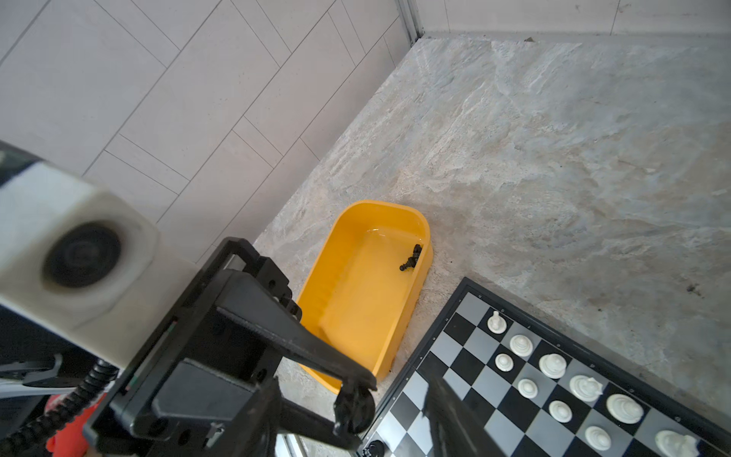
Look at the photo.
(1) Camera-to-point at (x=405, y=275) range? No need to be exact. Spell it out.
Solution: thirty-nine centimetres
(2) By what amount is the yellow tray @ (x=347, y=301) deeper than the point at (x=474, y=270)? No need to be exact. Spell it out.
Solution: eight centimetres
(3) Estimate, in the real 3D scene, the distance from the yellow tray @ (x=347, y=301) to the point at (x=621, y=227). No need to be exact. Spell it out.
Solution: thirty-five centimetres
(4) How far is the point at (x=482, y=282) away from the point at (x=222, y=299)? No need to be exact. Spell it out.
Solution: thirty-two centimetres
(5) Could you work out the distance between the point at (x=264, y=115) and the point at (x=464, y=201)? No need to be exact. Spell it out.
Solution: forty-six centimetres
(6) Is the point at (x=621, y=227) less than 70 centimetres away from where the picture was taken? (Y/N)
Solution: Y
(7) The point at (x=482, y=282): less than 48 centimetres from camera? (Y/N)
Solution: Y
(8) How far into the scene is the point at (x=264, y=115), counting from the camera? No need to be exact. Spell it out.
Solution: fifty-seven centimetres
